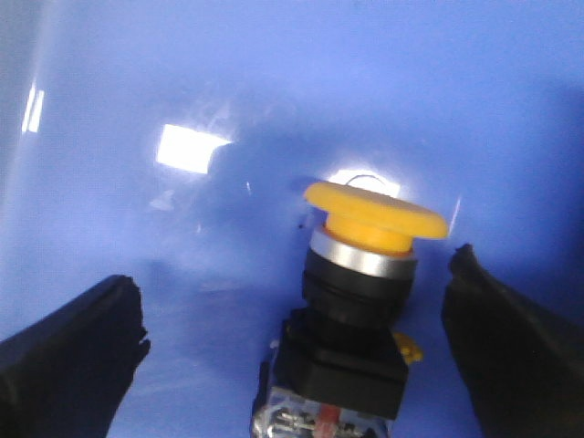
Question: I'm trying to tell which is farther from the camera, point (346, 401) or point (541, 422).
Answer: point (346, 401)

Question: How far does point (235, 44) lie from the point of view of this shot, in centimetres? Just the number.
Answer: 13.6

Question: For this image, determine the depth of point (541, 79). Use centimetres. Just the number.
Answer: 13.8

Question: camera to point (215, 203) distance pls
Use centimetres. Just the number.
Answer: 13.9

Question: Roughly how far is point (391, 196) from point (541, 79) in the actual scene, in centimetres? Just the number.
Answer: 5.8

Question: What's the range from the camera to point (391, 196), in centimetres? Just the number.
Answer: 13.9

Question: How far from the camera would you say point (424, 152) is, in centimetres? Just the number.
Answer: 13.9

